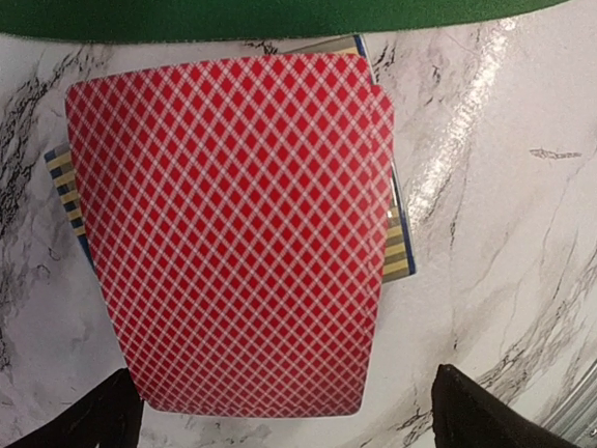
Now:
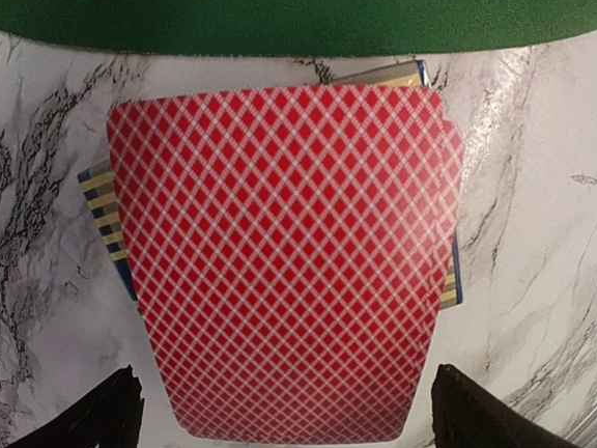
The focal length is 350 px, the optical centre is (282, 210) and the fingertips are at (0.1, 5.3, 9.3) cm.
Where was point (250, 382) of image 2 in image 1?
[211, 357]
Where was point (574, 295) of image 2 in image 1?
[542, 271]
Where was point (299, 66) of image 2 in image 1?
[248, 48]
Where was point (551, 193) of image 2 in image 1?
[509, 167]
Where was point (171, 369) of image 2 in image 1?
[138, 346]
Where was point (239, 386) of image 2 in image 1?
[202, 361]
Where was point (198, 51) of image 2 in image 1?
[155, 38]
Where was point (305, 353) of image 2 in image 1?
[261, 326]
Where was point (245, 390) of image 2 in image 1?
[207, 365]
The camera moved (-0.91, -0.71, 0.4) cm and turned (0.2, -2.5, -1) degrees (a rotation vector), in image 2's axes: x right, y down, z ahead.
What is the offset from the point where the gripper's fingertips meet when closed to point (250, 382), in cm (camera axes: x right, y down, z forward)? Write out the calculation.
In image 1: (211, 357)
Lens distortion: too large to triangulate
Estimated depth ≈ 7.7 cm
Right of the camera ≈ -0.8 cm
Down from the camera ≈ 4.1 cm
From the fingertips = (right, down, depth) − fingertips = (-0.8, 4.1, 7.7) − (0.1, 5.3, 9.3) = (-0.9, -1.2, -1.6) cm
Between the fingers? maybe
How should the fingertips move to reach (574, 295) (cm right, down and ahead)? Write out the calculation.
In image 1: (542, 271)
Lens distortion: too large to triangulate
Estimated depth ≈ 10.6 cm
Right of the camera ≈ 12.0 cm
Down from the camera ≈ 3.5 cm
From the fingertips = (right, down, depth) − fingertips = (12.0, 3.5, 10.6) − (0.1, 5.3, 9.3) = (11.9, -1.8, 1.3) cm
Between the fingers? no
